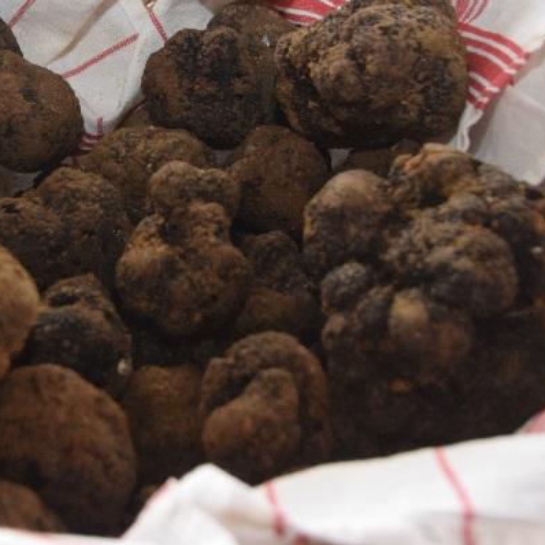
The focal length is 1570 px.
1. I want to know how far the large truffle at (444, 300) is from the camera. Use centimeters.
46.3 centimeters
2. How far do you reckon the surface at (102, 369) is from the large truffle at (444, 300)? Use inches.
4.3 inches
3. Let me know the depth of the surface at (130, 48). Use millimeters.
654 millimeters
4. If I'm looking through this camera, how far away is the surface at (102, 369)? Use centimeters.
49.2 centimeters
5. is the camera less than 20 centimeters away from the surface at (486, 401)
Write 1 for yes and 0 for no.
0
